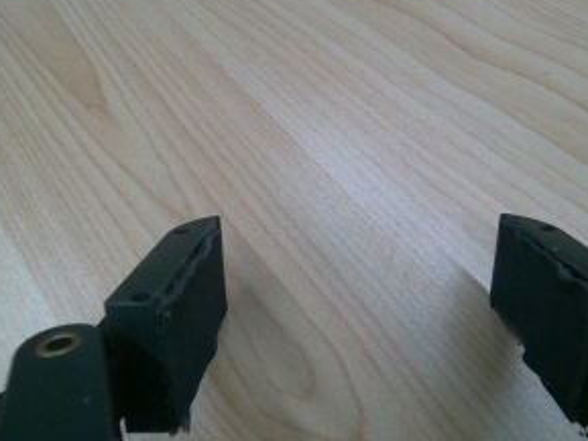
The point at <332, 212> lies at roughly 119 mm from the camera.
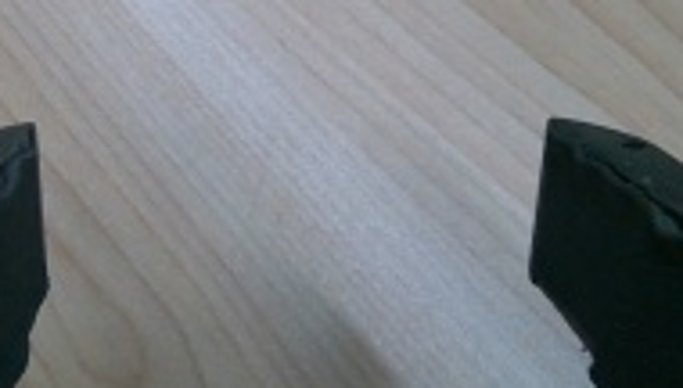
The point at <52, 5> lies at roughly 139 mm from the camera.
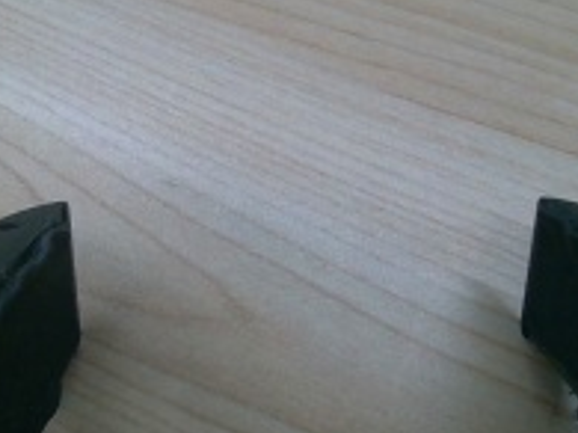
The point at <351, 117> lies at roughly 128 mm from the camera.
